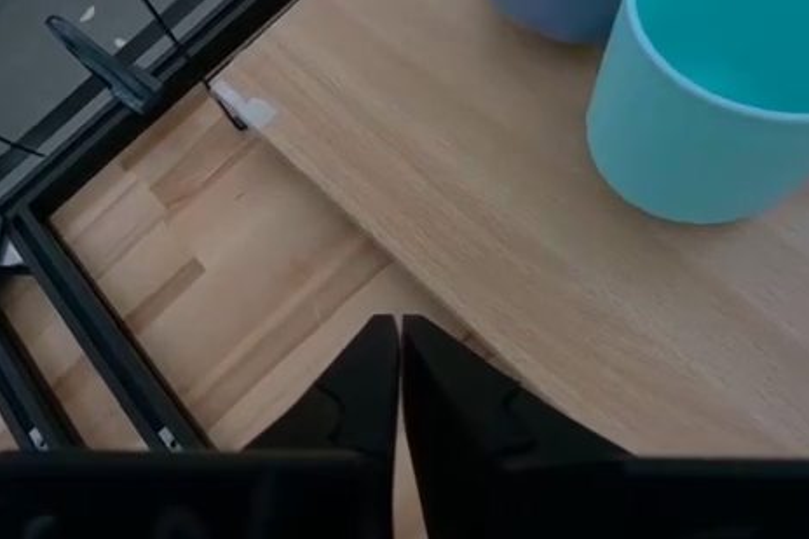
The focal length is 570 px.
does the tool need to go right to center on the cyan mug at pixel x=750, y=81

Yes.

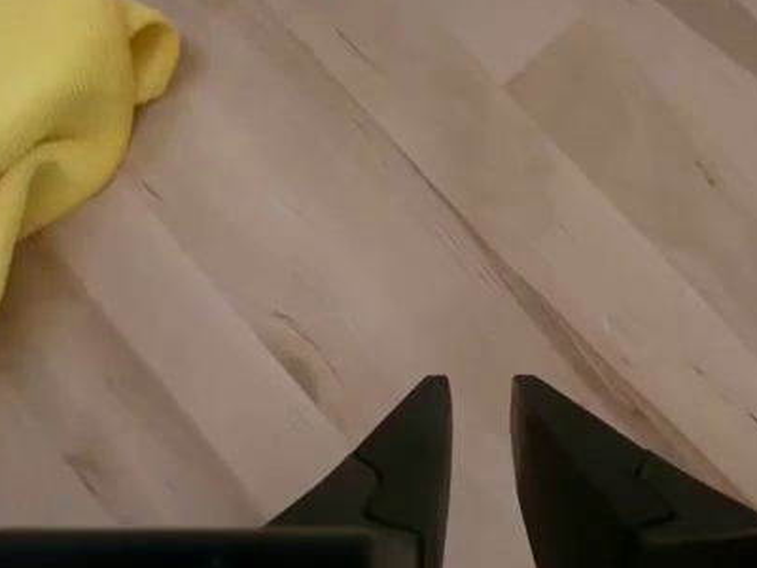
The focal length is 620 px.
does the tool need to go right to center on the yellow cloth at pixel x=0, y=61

No.

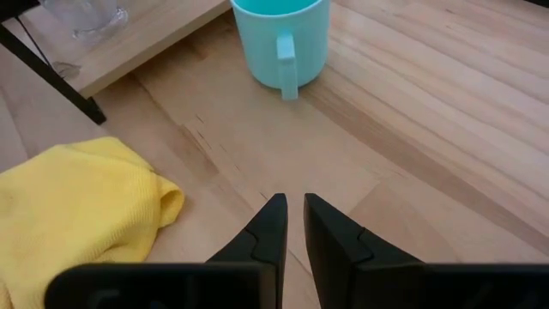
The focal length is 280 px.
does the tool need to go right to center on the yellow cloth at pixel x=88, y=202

No.

